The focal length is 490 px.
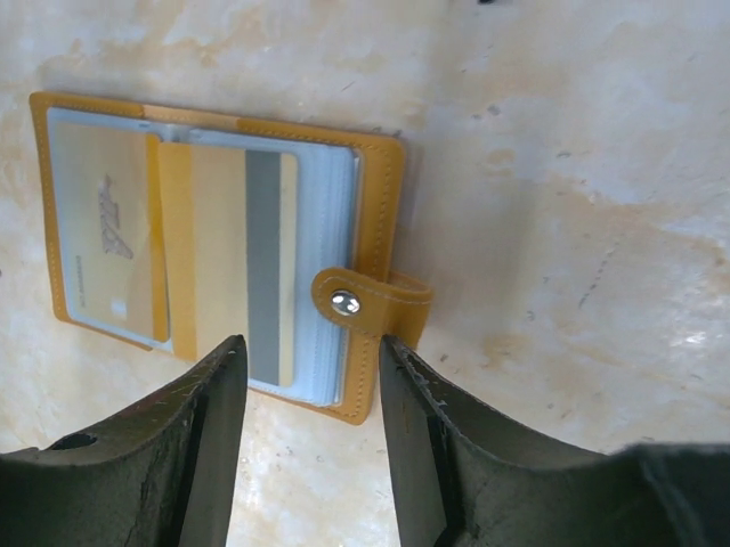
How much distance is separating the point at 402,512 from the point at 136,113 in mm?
162

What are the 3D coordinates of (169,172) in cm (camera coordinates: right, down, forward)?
(-7.1, -3.7, 17.4)

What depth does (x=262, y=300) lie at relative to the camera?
0.576 ft

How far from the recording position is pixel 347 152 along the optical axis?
5.87 inches

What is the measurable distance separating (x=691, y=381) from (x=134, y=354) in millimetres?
215

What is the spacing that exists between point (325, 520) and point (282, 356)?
0.270 feet

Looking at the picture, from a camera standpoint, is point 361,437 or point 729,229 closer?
point 729,229

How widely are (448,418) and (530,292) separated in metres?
0.075

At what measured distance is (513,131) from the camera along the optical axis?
5.47 inches

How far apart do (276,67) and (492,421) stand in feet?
0.414

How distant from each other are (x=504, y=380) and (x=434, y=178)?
0.223 ft

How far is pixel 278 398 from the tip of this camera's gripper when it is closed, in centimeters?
6.0

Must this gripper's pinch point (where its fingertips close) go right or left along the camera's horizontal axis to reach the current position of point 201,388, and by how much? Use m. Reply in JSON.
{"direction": "left", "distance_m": 0.017}

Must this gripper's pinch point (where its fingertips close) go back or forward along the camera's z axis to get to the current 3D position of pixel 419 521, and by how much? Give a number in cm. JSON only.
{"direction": "back", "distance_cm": 5.7}

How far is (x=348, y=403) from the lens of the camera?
181 mm

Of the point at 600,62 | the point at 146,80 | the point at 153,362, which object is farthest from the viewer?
the point at 153,362

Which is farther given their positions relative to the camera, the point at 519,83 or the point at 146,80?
the point at 146,80

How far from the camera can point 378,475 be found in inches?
7.55

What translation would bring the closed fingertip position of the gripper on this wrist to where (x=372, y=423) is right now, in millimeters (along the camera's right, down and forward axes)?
(18, 35, 37)

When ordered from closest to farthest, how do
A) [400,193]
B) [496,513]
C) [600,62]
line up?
[496,513] → [600,62] → [400,193]

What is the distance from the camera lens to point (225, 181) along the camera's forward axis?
0.165m

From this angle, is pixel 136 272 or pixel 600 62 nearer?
pixel 600 62

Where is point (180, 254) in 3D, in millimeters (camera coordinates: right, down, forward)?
(-70, -7, 182)

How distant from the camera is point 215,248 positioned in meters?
0.176

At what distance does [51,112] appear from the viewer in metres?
0.190

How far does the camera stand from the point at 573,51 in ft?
0.422

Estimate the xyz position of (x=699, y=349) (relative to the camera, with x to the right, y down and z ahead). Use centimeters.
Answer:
(9.0, 2.0, 13.9)
